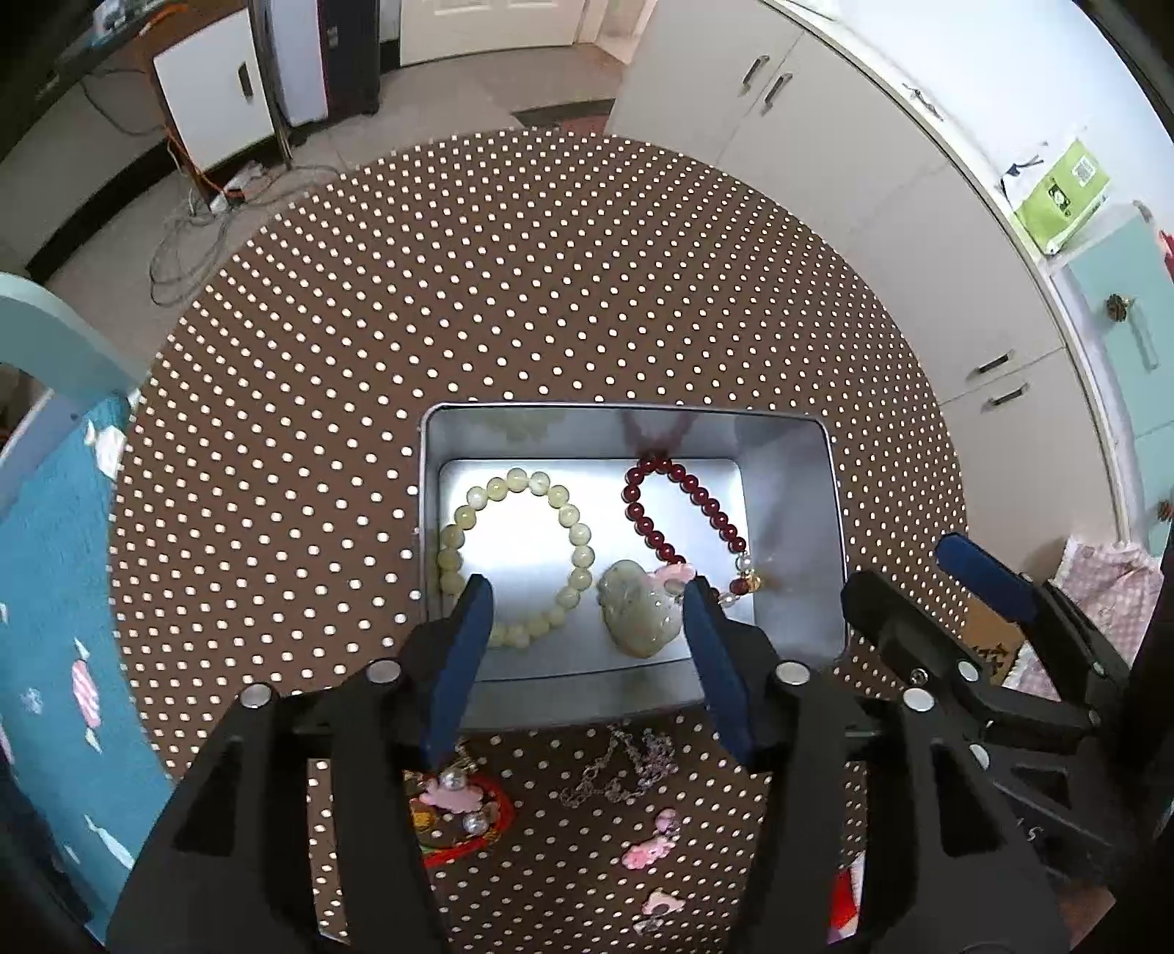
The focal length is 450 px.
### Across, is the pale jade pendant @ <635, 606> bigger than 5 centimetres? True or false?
False

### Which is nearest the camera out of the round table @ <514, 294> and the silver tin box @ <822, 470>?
The silver tin box

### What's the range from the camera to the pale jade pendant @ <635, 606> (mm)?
Approx. 184 millimetres

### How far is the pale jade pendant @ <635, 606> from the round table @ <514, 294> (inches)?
Approx. 6.3 inches

